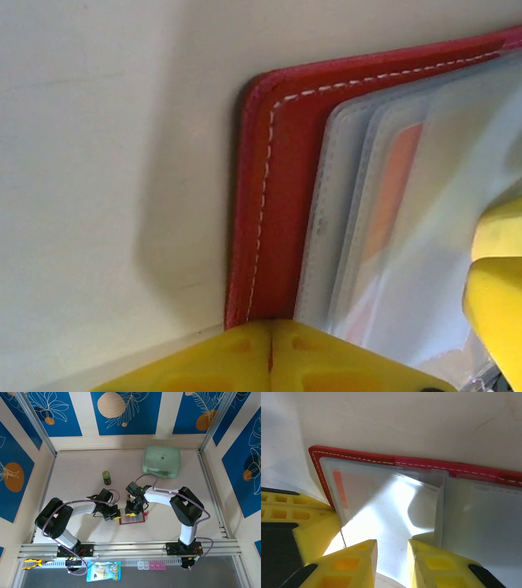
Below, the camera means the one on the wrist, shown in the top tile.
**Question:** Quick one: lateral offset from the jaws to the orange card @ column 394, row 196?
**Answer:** 2.3 centimeters right.

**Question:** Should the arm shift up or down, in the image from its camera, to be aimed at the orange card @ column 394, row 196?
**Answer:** Up.

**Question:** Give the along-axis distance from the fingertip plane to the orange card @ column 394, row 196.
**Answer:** About 0.7 centimeters.

